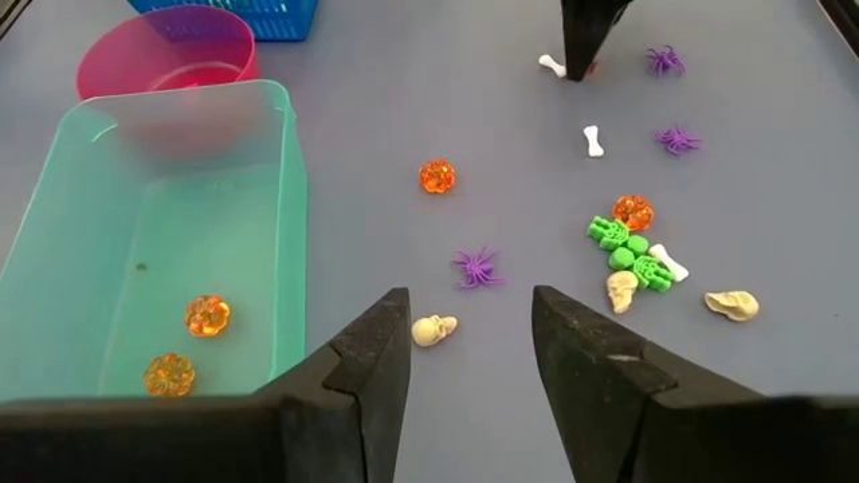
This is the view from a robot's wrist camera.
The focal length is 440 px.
Given the wrist camera frame, should the end effector be moved up or down to point directly at the teal bin @ <290, 160>?

up

Along the gripper's pointing direction, how far is the fingertip plane from the teal bin @ <290, 160>?

15.4 cm

What's the forward offset of the green skeleton @ <628, 251> from the fingertips along the tool axis?

13.9 cm

left or right for the teal bin @ <290, 160>

left

Looking at the gripper, is the green skeleton @ <628, 251> off to its left or its right?

right

